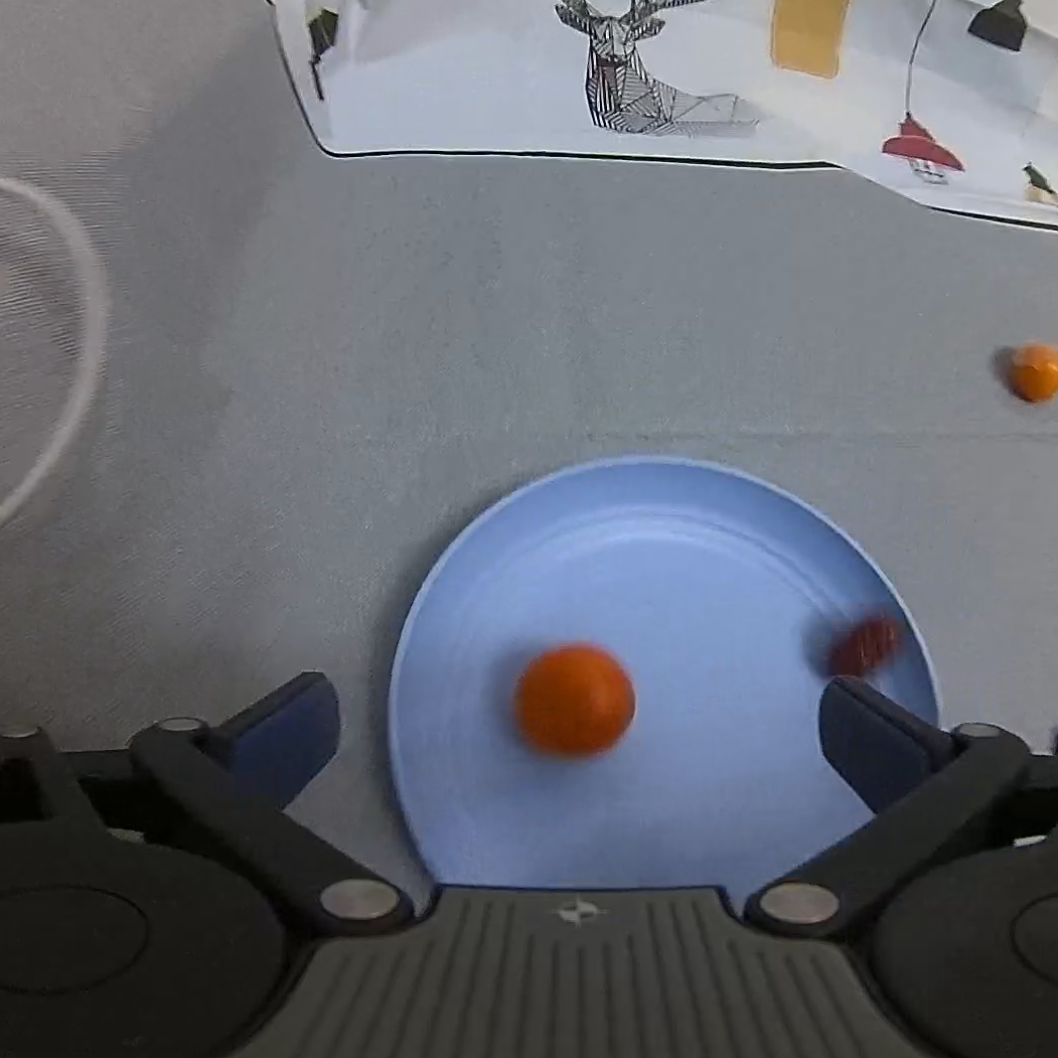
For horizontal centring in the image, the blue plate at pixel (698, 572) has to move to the left.
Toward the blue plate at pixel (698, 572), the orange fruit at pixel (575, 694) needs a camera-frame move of 46 millimeters to the right, 33 millimeters up and 55 millimeters forward.
